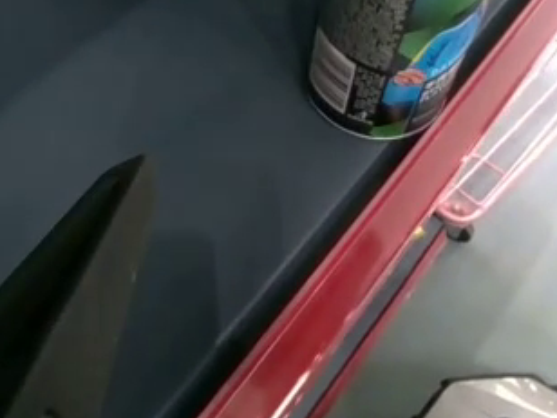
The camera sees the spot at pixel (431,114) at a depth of 25.0 centimetres.
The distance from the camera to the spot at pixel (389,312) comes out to 107.6 centimetres.
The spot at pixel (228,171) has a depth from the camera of 24.9 centimetres.
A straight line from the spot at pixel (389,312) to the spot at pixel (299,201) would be 87.9 centimetres long.
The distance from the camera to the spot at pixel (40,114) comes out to 26.1 centimetres.
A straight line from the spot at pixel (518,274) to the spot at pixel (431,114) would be 109.3 centimetres long.
